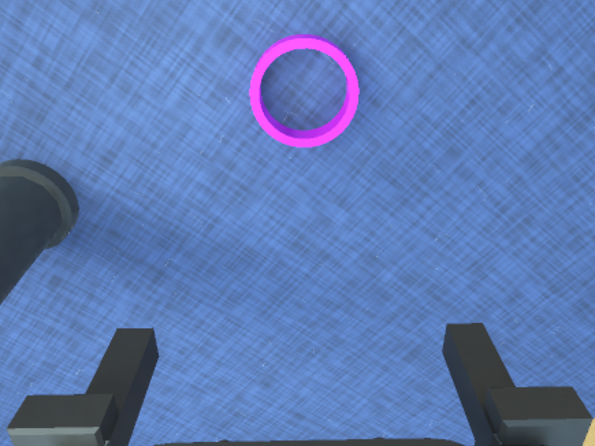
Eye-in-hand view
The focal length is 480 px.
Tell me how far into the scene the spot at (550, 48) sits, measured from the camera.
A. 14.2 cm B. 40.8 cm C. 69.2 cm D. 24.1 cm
B.
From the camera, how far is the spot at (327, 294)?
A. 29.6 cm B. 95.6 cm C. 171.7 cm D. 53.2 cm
D.
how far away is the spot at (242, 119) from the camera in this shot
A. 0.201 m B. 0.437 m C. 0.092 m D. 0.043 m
B.
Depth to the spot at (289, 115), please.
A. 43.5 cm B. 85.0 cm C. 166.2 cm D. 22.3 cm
A.
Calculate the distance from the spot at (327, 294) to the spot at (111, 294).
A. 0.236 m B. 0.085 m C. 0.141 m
A.
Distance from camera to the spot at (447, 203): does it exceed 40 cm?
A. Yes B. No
A.
